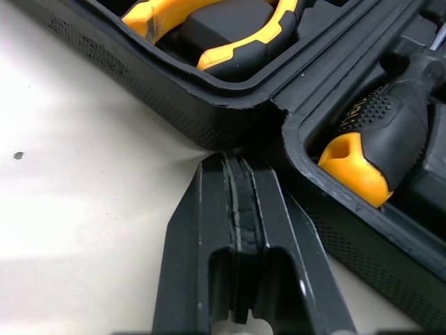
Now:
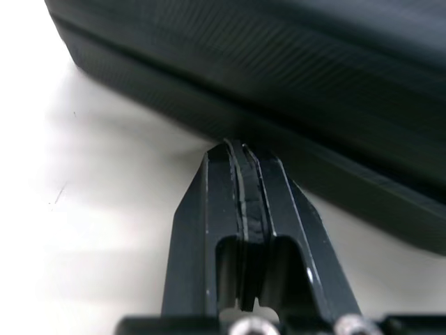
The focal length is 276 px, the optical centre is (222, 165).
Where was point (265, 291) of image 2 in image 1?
on the gripper
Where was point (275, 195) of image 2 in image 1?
on the gripper
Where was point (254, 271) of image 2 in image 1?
on the gripper
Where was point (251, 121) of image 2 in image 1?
moved
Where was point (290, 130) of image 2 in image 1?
moved
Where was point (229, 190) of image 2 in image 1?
on the gripper
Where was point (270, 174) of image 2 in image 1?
on the gripper
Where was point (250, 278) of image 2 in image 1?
on the gripper
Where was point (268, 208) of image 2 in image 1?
on the gripper
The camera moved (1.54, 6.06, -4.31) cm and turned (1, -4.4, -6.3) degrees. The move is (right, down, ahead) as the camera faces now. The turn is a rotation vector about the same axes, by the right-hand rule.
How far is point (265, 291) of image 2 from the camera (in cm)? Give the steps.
In image 1: it moves with the camera, so can't triangulate
Depth by eye ≈ 6.1 cm
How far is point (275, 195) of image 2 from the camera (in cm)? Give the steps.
In image 1: it moves with the camera, so can't triangulate
Depth by eye ≈ 6.1 cm
